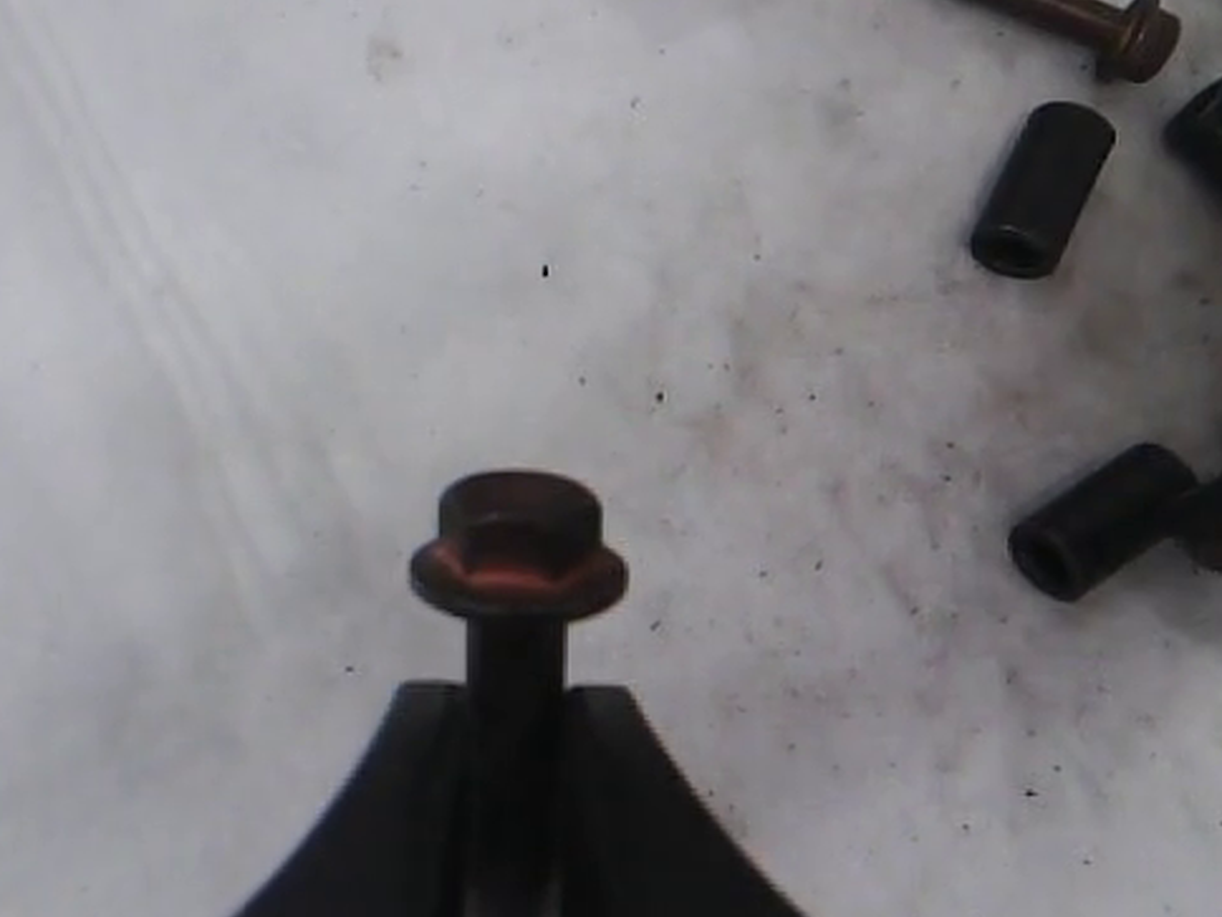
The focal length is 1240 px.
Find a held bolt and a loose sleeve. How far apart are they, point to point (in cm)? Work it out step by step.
Held bolt: at (516, 557), depth ≈ 10.1 cm
Loose sleeve: at (1044, 188), depth ≈ 25.2 cm
Gap across the image ≈ 12.3 cm
Depth gap = 25.2 - 10.1 = 15.1 cm
Total distance = sqrt(gap across the image^2 + depth gap^2) = sqrt(12.3^2 + 15.1^2) = 19.5 cm
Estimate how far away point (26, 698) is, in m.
0.217
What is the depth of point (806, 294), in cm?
25.6
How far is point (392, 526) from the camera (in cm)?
23.3
